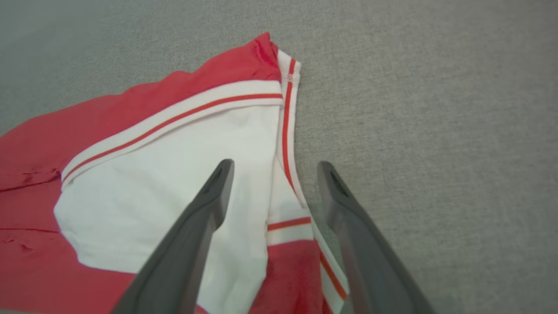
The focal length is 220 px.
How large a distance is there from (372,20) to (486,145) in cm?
11.5

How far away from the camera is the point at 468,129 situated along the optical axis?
0.405ft

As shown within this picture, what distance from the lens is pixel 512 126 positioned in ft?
0.390

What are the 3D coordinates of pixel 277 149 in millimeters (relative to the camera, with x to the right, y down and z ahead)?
(0, -3, 141)

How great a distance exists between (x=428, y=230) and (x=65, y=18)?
480 mm

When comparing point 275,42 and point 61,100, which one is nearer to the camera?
point 275,42

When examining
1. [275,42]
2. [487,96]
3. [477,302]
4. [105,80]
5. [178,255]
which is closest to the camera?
[178,255]

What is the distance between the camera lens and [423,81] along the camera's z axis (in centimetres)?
13.7

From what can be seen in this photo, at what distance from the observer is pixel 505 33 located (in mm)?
135

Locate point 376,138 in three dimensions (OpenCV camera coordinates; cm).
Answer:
(6.1, -1.0, 13.2)

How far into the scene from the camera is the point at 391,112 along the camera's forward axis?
135 mm

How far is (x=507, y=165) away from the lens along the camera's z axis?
0.114m

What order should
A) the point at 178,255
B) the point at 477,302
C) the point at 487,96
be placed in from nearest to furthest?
the point at 178,255, the point at 477,302, the point at 487,96

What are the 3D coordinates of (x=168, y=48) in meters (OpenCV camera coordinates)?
(-0.101, -0.098, 0.196)

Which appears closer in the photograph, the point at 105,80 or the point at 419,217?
the point at 419,217

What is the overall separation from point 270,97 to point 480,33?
0.496ft

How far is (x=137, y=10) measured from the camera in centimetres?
23.7

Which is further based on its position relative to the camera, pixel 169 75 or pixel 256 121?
pixel 169 75

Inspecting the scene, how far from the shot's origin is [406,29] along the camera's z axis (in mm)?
151

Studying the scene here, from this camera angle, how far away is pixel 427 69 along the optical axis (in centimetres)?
13.9

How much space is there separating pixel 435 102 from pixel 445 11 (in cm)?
7.8

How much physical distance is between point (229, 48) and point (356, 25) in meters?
0.103

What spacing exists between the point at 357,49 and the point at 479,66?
7.8 cm
